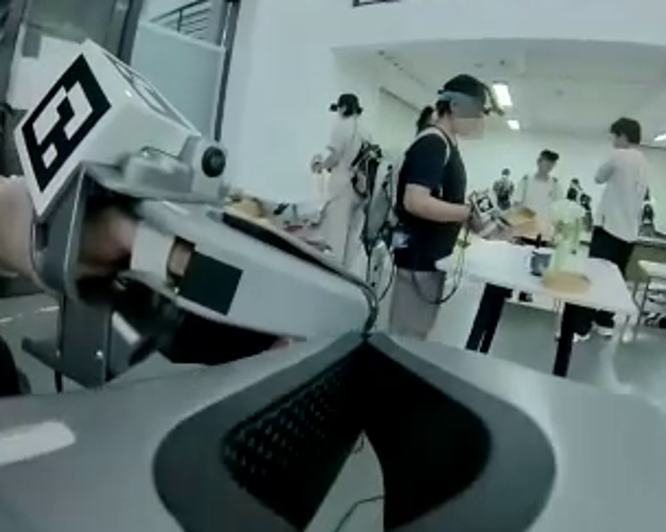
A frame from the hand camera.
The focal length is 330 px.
(1) distance camera pixel x=301, y=160
Solution: 3.20 m
(2) Figure out whether pixel x=599, y=347 or pixel x=417, y=316 is nearer the camera.
Solution: pixel x=417, y=316
(3) What's the range from the camera to pixel x=312, y=77?
Solution: 2.95 m
(4) How far is pixel x=417, y=316 located from pixel x=312, y=77?
Solution: 2.64 m
(5) Along the viewing direction, how far away is pixel x=285, y=178?
Solution: 3.13 m
